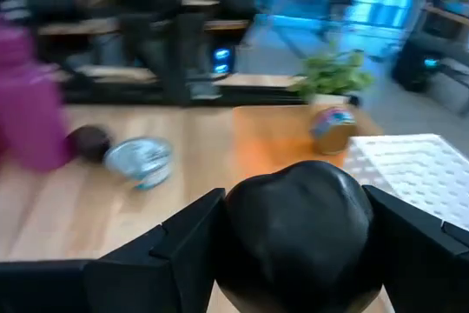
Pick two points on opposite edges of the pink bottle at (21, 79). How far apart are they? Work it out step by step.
Real size ≈ 18.4 cm
Endpoints: (11, 26), (40, 170)
Apparent size = √((40 - 11)² + (170 - 26)²) = 147 px
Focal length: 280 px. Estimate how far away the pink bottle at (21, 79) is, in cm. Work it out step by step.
Depth = focal length · real size / apparent size = 280 · 18.4 / 147 = 35.0 cm
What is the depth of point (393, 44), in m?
4.423
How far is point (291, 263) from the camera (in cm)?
7.0
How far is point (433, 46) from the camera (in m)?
3.007
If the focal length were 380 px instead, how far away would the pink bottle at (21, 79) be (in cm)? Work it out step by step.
Depth = focal length · real size / apparent size = 380 · 18.4 / 147 = 47.6 cm
